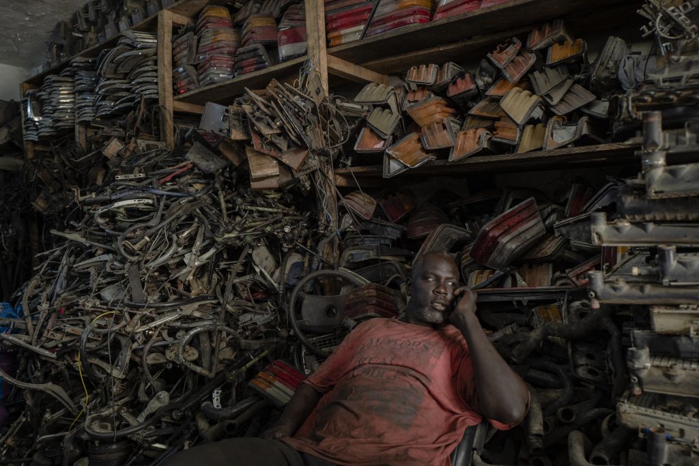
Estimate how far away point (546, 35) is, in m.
3.701
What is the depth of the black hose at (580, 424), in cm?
248.0
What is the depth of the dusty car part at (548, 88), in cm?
366.8
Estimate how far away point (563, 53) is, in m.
3.645
